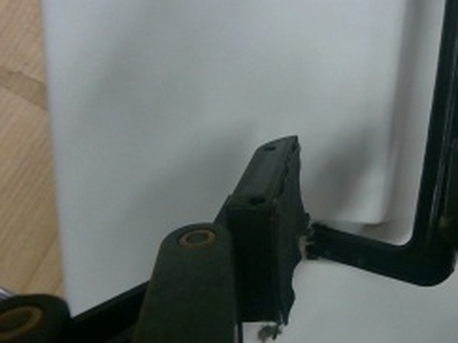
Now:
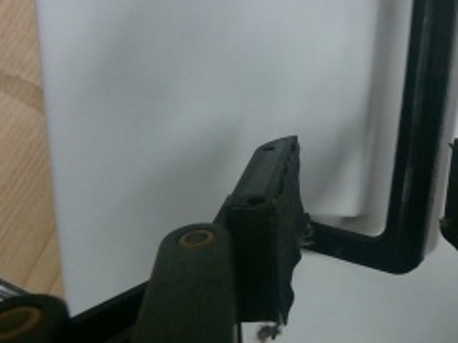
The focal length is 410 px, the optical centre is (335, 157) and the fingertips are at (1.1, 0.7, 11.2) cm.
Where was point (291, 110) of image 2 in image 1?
[308, 112]
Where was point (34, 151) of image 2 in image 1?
[37, 152]
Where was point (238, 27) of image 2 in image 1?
[254, 22]
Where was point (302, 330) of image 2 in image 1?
out of view
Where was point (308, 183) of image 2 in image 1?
[321, 186]
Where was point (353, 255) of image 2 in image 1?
[375, 265]
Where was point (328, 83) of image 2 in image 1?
[351, 83]
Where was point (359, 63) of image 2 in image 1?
[384, 60]
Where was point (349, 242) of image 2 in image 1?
[371, 251]
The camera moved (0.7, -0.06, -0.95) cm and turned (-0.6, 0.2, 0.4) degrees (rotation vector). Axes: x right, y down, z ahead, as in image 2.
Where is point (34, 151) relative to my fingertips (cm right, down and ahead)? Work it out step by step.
In image 1: (37, 152)
Lens distortion: small
Corrected for the turn = (37, 152) rotated by (0.6, -0.2, -0.4) degrees = (35, 150)
Parallax in x = 35 - 34 = 1 px, too small to triangulate
Estimated depth ≈ 16.5 cm
Right of the camera ≈ -12.3 cm
Down from the camera ≈ -0.2 cm
Offset = (right, down, depth) - fingertips = (-12.3, -0.2, 16.5) - (1.1, 0.7, 11.2) = (-13.4, -0.9, 5.3) cm
Would the fingertips close on that exact spot? no
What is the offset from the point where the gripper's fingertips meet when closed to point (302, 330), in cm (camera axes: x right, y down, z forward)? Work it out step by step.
In image 1: out of view, so can't triangulate
Estimated depth ≈ 17.1 cm
Right of the camera = (x - centre x) · depth / focal length = (302 - 335) · 17.1 / 410 = -1.4 cm
Down from the camera = (y - centre y) · depth / focal length = (330 - 157) · 17.1 / 410 = 7.2 cm
Offset = (right, down, depth) - fingertips = (-1.4, 7.2, 17.1) - (1.1, 0.7, 11.2) = (-2.5, 6.5, 5.9) cm
Would the fingertips close on that exact spot? no
